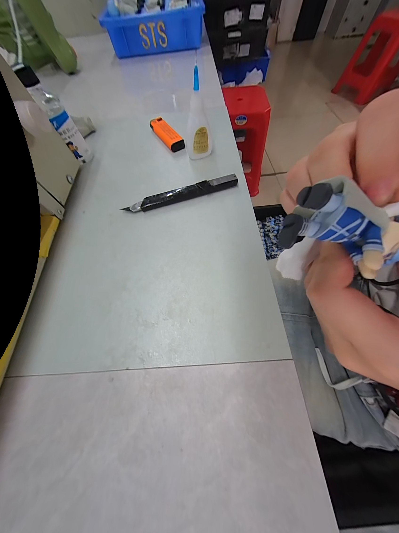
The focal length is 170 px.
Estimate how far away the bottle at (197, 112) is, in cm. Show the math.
Edge pixels: (195, 50), (211, 152)
Physical size ~ 12.7 cm
Size in the image = sqrt((211 - 195)**2 + (152 - 50)**2) = 103 px
Depth = focal length * physical size / size in the image = 170 * 12.7 / 103 = 21.0 cm
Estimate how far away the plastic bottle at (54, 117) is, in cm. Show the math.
Edge pixels: (19, 63), (89, 160)
Physical size ~ 15.5 cm
Size in the image = sqrt((89 - 19)**2 + (160 - 63)**2) = 120 px
Depth = focal length * physical size / size in the image = 170 * 15.5 / 120 = 22.0 cm
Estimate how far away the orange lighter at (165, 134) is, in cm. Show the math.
Edge pixels: (151, 119), (181, 149)
Physical size ~ 6.7 cm
Size in the image = sqrt((181 - 151)**2 + (149 - 119)**2) = 42 px
Depth = focal length * physical size / size in the image = 170 * 6.7 / 42 = 27.1 cm
